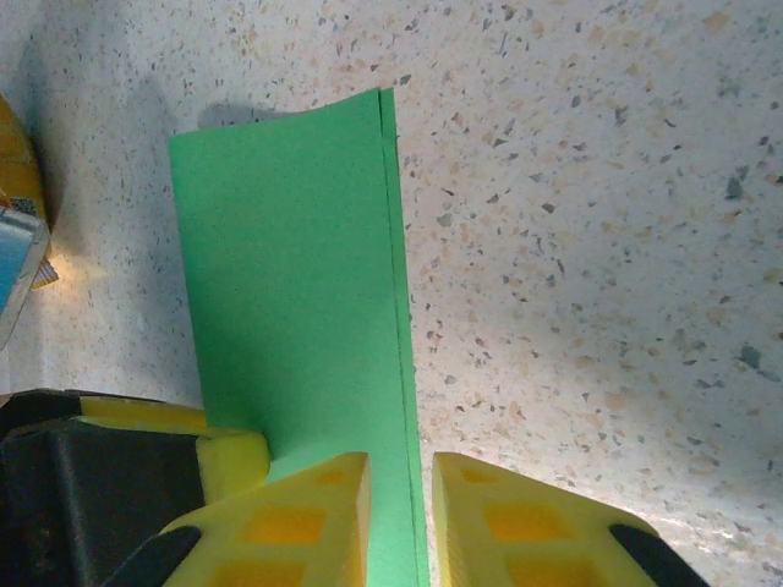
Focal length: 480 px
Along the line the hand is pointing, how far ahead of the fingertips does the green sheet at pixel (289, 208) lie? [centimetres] 8.7 cm.
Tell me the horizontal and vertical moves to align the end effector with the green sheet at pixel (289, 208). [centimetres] 3.6 cm left, then 2.9 cm up.
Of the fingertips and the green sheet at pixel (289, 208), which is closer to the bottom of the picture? The fingertips.
